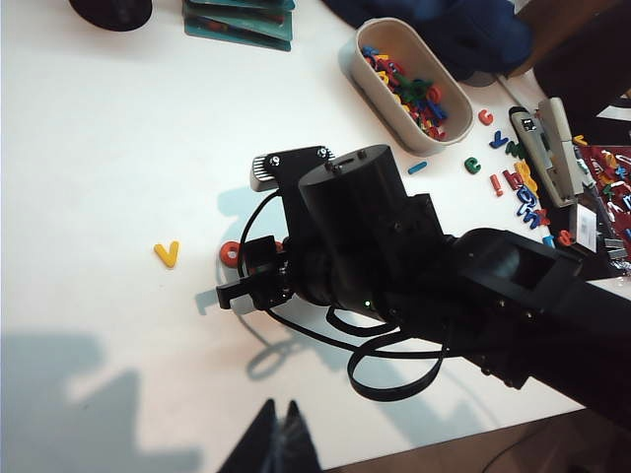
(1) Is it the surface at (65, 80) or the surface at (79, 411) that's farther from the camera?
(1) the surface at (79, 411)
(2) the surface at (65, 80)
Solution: (2)
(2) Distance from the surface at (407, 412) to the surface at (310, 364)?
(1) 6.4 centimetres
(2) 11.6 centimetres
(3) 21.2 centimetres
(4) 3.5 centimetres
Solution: (2)
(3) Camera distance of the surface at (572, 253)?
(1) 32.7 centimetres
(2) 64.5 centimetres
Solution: (2)
